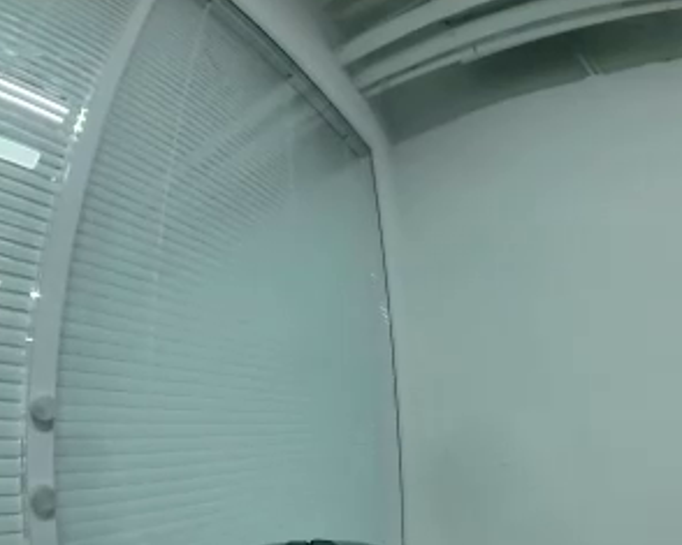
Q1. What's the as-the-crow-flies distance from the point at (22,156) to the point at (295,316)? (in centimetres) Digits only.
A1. 63.2

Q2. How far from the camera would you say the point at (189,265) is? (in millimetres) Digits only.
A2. 618

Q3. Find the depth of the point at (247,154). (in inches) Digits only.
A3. 34.2

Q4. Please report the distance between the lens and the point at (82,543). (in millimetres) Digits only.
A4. 291

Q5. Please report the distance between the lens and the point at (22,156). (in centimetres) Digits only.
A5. 39.6

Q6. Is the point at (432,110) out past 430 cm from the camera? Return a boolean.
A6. False

